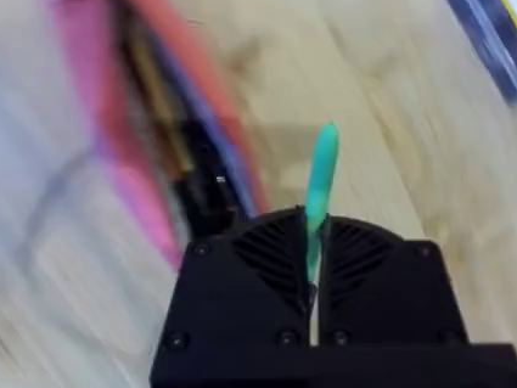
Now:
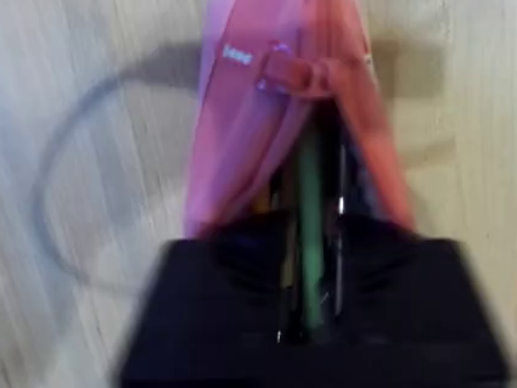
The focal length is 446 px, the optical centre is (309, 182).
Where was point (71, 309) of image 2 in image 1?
[34, 269]
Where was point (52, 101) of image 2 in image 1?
out of view
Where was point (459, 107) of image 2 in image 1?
[268, 4]
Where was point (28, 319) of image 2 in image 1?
[1, 290]
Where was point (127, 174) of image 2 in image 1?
[37, 139]
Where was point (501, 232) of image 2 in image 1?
[344, 88]
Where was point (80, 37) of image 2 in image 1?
out of view
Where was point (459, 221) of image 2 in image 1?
[309, 90]
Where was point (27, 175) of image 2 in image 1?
out of view
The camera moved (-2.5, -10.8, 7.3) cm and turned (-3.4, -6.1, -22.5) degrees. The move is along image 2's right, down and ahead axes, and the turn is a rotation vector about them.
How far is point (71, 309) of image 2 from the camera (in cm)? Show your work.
Match in image 1: (34, 269)
Lens distortion: small
Without the rotation = (34, 269) rotated by (3.4, 6.1, 22.5) degrees = (89, 142)
Disparity in y = 142 - 309 = -167 px
Pixels from centre = 142 - 182 = -40 px
Depth = (focal length * move down - pixels from centre * move ahead) / disparity = (446 * (-10.8) - (-40) * 7.3) / (-167) = (-4816.8 - (-292)) / (-167) = -4524.8 / (-167) = 27.1 cm
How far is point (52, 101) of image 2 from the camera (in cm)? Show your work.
Match in image 1: out of view, so can't triangulate
Depth by eye: about 23.5 cm
